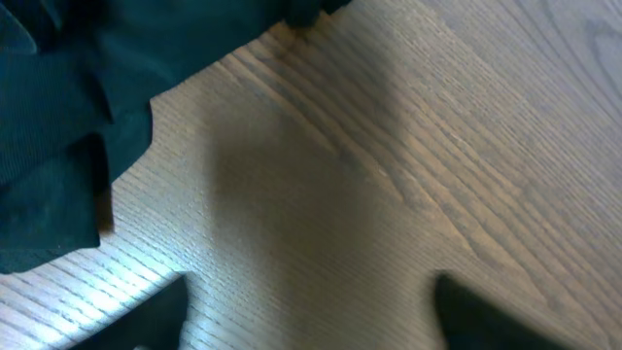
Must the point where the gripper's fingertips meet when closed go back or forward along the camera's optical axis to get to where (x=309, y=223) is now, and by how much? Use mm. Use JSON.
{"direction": "forward", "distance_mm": 112}

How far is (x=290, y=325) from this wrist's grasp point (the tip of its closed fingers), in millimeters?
121

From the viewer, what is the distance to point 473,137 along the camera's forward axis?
0.824 feet

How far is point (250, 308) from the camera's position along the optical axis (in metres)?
0.193

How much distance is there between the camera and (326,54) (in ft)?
0.715

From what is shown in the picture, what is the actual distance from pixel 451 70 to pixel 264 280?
0.691 feet

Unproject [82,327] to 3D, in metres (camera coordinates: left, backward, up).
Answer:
(0.123, -0.166, -0.081)

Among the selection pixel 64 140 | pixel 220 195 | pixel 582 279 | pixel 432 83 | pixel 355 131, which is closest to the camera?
pixel 64 140

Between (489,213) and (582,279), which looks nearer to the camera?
(489,213)

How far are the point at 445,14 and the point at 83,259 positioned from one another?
0.987 ft

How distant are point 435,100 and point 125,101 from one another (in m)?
0.209

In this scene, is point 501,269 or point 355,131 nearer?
point 355,131

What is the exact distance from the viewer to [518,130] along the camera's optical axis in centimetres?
26.6

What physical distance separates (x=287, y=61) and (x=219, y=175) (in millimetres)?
87

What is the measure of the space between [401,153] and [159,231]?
0.168 meters

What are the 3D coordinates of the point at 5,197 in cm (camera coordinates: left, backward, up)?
(13.4, -13.6, -1.0)

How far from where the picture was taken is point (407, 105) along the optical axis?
235 millimetres

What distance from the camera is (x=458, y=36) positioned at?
254 millimetres

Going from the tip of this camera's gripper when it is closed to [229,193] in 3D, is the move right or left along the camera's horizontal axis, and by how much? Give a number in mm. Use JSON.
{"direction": "left", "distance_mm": 50}

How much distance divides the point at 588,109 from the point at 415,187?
206 mm

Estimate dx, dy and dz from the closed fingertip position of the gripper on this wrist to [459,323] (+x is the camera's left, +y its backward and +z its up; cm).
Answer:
(-3.9, 1.4, -0.5)

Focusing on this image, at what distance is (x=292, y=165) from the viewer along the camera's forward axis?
20.6 cm

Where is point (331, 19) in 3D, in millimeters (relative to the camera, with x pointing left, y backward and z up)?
(-13, -221, 109)

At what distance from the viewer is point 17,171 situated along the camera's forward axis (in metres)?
0.131

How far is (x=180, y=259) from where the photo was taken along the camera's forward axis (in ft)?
0.600

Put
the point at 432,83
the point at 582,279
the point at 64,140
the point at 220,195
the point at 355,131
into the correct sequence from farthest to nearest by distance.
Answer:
the point at 582,279 → the point at 432,83 → the point at 355,131 → the point at 220,195 → the point at 64,140

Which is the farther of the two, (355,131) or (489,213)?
(489,213)
